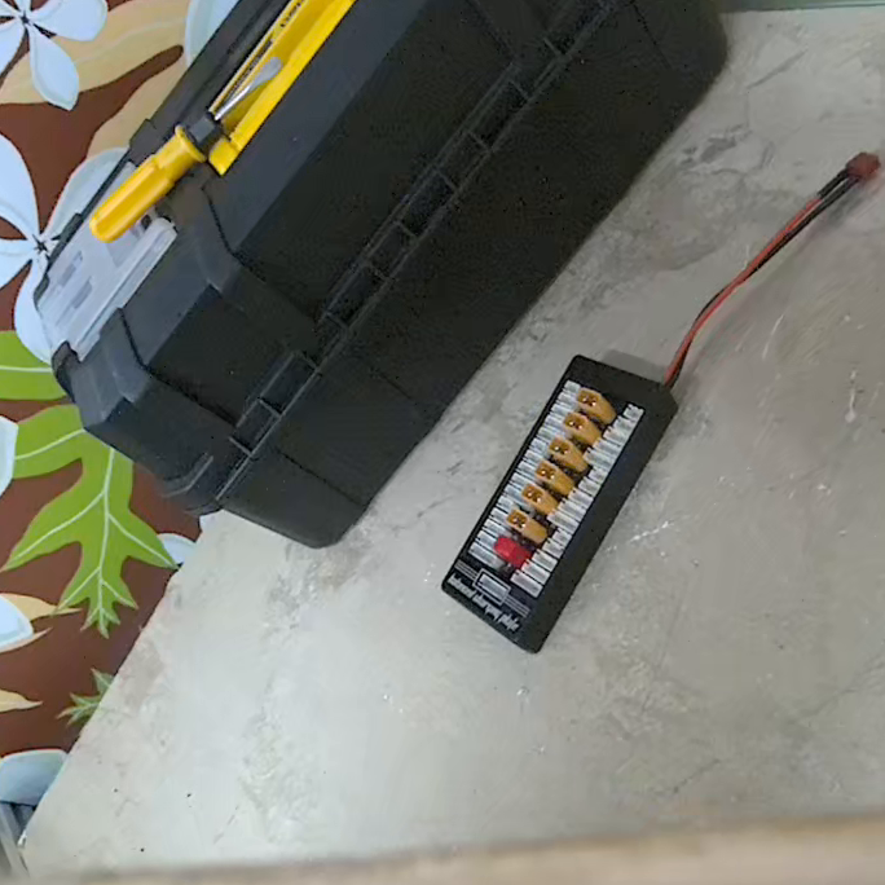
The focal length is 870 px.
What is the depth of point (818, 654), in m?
0.359
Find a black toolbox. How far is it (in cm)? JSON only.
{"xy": [470, 123], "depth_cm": 45.1}
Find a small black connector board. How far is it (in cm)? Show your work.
Position in the image: (607, 414)
Opposite edges: (486, 621), (632, 373)
Size in pixels = sqrt((632 - 486)^2 + (621 - 373)^2) = 288 px
Physical size: about 14.1 cm
Depth = focal length * physical size / size in pixels = 870 * 14.1 / 288 = 42.6 cm
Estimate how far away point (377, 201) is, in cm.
45.3
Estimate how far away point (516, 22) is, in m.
0.437
